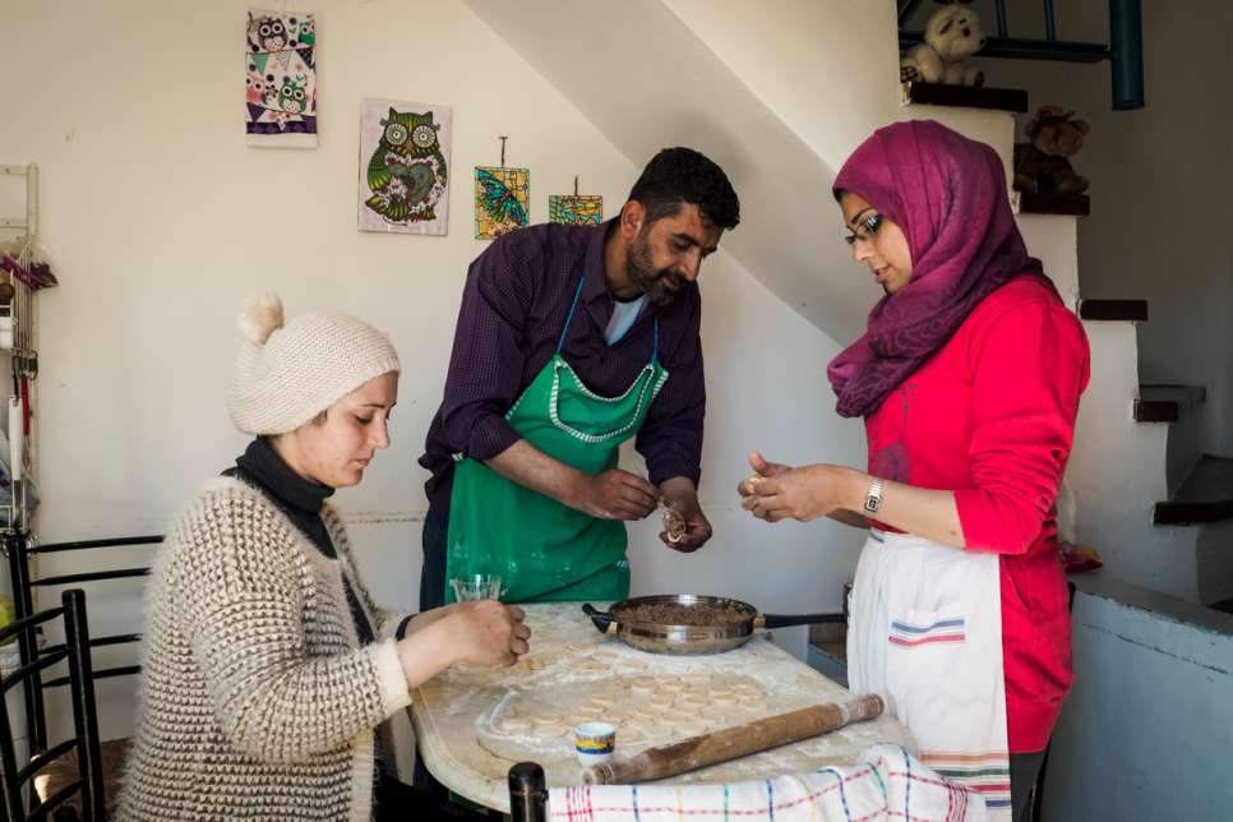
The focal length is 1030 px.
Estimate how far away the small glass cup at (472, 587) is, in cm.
215.0
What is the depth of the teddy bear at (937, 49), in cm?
281.1
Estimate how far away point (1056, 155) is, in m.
3.107
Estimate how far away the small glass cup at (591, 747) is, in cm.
146.7
